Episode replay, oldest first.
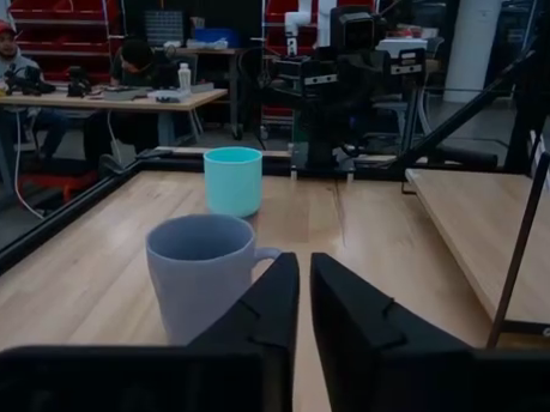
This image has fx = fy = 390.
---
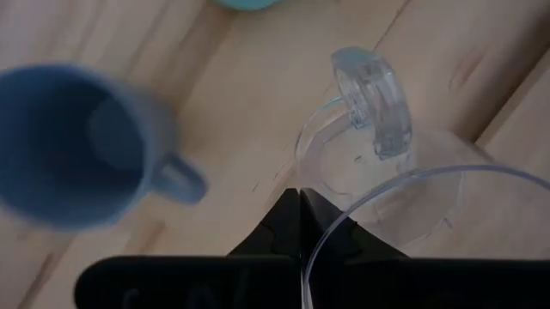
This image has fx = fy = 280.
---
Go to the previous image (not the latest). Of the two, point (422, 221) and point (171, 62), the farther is point (171, 62).
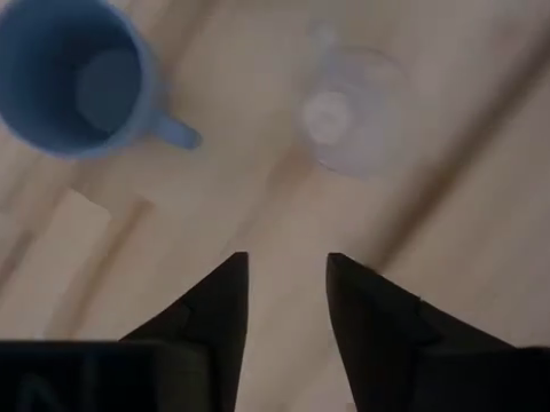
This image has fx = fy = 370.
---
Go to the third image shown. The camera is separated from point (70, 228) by 0.3m.
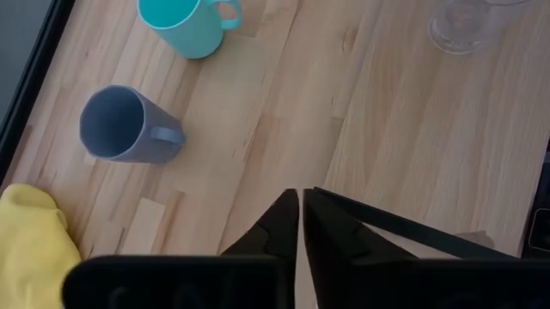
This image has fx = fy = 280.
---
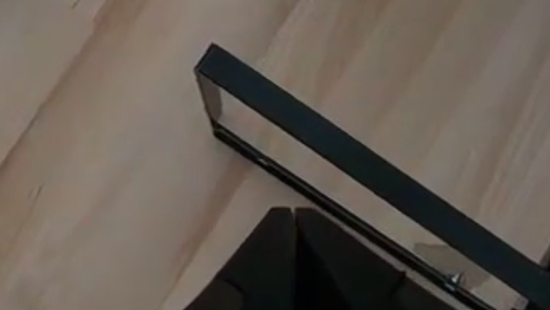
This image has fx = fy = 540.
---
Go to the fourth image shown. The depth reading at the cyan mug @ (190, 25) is 0.3m.
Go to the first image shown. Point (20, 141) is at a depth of 2.4m.
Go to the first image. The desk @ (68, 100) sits 2.0m from the camera.
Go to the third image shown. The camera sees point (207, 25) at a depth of 0.3m.
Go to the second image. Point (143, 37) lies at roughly 0.2m from the camera.
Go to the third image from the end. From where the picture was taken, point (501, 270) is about 0.3m away.
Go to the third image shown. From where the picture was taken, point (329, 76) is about 0.3m away.
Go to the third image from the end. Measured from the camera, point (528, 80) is 0.3m away.
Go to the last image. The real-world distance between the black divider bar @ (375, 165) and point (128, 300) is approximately 0.2m.
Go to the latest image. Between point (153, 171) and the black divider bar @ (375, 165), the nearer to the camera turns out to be the black divider bar @ (375, 165).
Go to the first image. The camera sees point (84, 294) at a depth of 0.4m.
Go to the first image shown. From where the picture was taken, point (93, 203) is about 0.6m away.
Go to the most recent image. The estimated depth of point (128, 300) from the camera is 0.3m.
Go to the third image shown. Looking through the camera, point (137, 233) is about 0.3m away.
